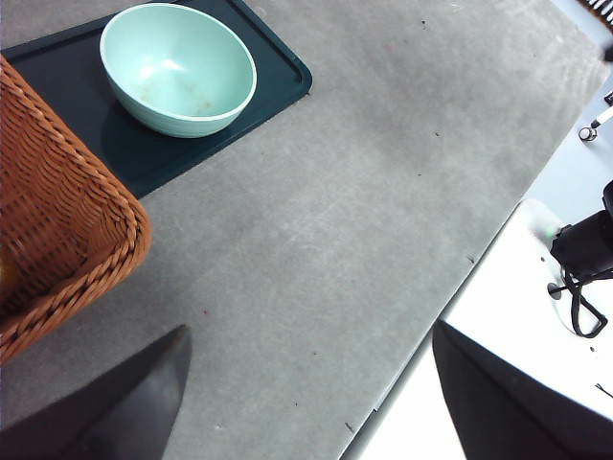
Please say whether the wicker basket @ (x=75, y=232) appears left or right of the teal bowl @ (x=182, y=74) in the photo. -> left
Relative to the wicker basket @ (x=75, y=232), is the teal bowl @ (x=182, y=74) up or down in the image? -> up
